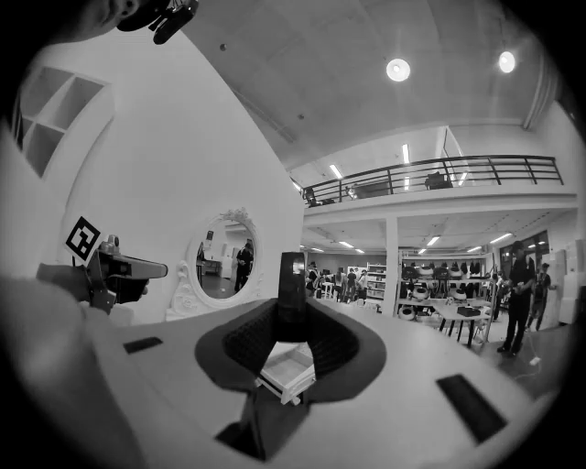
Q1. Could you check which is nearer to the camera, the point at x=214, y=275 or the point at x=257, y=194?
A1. the point at x=214, y=275

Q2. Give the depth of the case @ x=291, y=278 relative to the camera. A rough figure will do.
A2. roughly 11 centimeters

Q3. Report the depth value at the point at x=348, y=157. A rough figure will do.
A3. roughly 433 centimeters

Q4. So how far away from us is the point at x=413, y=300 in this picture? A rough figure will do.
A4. roughly 193 centimeters

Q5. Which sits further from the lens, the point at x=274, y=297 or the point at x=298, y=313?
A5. the point at x=274, y=297

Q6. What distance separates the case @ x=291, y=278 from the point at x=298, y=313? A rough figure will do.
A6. roughly 3 centimeters

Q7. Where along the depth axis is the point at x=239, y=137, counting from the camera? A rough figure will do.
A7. roughly 98 centimeters

